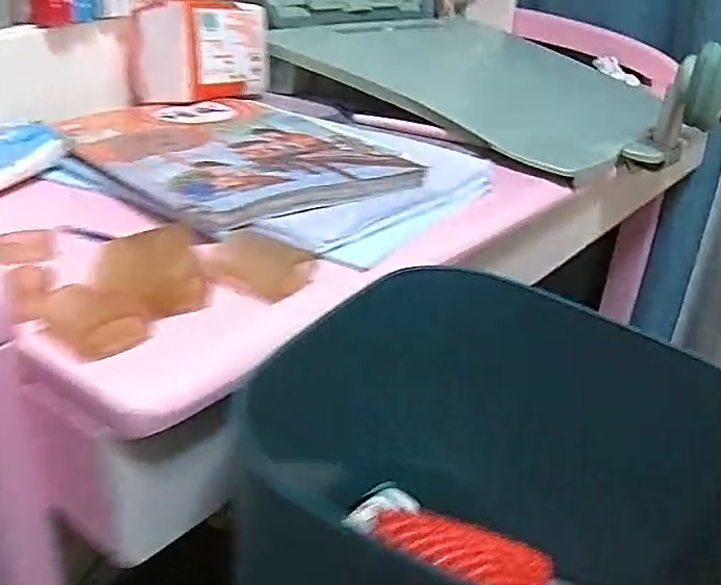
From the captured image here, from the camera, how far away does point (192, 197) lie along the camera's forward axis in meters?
0.455

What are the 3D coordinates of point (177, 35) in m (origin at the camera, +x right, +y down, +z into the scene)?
(-0.155, -0.228, 0.646)

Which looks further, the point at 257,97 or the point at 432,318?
the point at 257,97

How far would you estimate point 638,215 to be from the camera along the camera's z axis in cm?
130.3

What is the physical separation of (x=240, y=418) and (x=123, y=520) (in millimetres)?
97

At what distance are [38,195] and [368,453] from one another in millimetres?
283

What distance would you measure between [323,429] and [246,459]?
0.431 feet

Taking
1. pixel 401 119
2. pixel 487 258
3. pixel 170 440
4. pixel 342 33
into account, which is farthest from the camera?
pixel 342 33

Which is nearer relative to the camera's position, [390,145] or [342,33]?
[390,145]

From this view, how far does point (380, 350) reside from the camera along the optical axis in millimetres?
432

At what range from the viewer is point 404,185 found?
532 millimetres

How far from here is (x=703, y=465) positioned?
39.9cm

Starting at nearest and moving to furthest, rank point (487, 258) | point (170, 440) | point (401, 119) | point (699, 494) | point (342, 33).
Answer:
point (170, 440), point (699, 494), point (487, 258), point (401, 119), point (342, 33)

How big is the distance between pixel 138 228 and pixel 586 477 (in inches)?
12.19

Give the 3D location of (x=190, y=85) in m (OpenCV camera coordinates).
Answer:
(-0.145, -0.184, 0.657)

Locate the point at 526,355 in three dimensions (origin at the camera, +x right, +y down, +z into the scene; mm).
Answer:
(97, 35, 450)

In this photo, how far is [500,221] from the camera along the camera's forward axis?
0.542 meters

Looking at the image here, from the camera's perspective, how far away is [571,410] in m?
0.448

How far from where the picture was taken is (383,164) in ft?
1.773

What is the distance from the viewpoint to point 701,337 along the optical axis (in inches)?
53.02

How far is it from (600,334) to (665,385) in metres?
0.047

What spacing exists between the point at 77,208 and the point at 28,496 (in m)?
0.204
